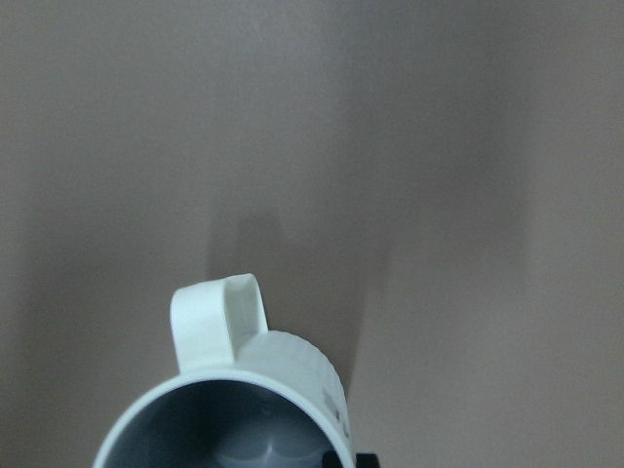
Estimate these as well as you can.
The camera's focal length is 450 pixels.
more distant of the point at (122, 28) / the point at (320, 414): The point at (122, 28)
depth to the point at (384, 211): 228 millimetres
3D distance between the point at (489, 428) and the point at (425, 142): 150 millimetres
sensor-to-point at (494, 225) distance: 228 millimetres
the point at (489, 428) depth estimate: 231 millimetres
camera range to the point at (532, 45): 225 millimetres
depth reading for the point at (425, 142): 227 millimetres
